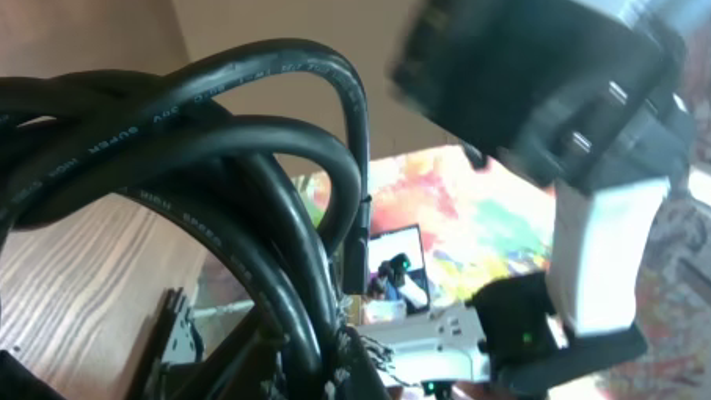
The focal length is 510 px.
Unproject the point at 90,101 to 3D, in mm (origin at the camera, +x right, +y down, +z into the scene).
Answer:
(-44, -16, 80)

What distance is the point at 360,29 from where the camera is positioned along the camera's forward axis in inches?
34.76

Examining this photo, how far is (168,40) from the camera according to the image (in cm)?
78.1

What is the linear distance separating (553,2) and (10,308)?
15.78 inches

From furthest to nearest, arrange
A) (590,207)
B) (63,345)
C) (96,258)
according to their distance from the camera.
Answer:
(96,258)
(63,345)
(590,207)

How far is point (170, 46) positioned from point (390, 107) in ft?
1.339

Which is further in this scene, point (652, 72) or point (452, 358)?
point (452, 358)

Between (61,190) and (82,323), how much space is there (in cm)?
43.2

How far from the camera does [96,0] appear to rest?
1.834ft

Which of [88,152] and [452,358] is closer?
[88,152]

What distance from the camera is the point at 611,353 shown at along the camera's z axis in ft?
1.477

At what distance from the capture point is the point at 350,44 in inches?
35.24

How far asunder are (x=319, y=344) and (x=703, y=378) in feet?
11.355

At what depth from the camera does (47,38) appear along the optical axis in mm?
453

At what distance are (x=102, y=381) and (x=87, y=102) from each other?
46.9 centimetres

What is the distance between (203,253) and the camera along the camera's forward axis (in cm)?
78.7

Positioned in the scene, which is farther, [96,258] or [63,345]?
[96,258]

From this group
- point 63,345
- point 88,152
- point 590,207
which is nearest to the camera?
point 88,152

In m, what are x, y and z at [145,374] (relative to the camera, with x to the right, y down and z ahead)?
(-0.227, 0.188, 0.539)

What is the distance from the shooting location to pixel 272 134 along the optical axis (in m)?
0.083

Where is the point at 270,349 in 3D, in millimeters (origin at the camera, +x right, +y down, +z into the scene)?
(-14, 24, 82)

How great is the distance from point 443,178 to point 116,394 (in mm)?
2419

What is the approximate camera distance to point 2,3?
1.287ft
